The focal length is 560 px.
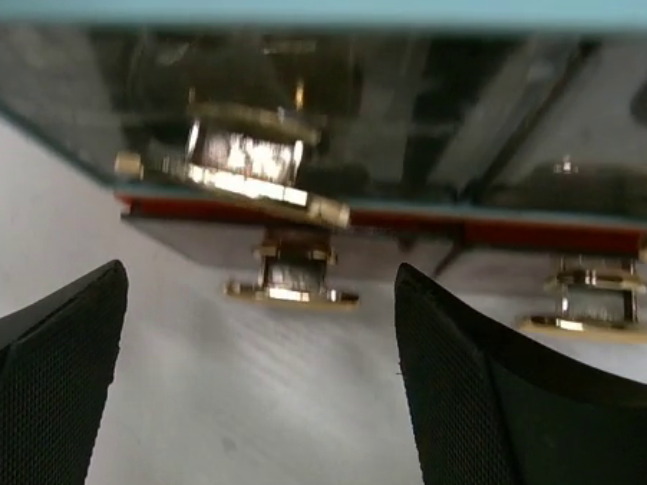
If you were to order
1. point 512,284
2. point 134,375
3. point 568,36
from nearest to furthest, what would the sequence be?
point 568,36 < point 512,284 < point 134,375

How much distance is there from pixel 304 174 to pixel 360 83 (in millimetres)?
37

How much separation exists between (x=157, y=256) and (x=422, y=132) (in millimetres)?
144

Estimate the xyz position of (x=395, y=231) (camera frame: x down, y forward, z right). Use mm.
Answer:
(-3, 131, 16)

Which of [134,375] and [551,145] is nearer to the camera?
[551,145]

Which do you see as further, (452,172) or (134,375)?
(134,375)

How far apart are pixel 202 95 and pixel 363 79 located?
2.3 cm

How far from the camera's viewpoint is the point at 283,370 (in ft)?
0.634

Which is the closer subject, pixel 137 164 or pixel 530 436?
pixel 530 436

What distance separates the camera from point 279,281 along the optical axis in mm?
156

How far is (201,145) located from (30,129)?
3.3cm

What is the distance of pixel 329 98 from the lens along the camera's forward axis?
0.245ft

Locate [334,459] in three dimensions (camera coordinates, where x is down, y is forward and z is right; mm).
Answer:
(70, 186, 3)

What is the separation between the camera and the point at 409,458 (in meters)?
0.185

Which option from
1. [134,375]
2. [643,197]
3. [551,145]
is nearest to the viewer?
[551,145]

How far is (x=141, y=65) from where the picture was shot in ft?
0.225

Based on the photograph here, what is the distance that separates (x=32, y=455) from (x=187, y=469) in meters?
0.102

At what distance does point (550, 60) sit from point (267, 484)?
16.4cm

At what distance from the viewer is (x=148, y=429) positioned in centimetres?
19.1

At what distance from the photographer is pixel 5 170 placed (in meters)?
0.215

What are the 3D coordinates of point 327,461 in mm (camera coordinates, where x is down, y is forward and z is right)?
(71, 186, 1)

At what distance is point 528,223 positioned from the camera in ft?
0.406

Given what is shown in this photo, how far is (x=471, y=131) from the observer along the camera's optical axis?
0.082m
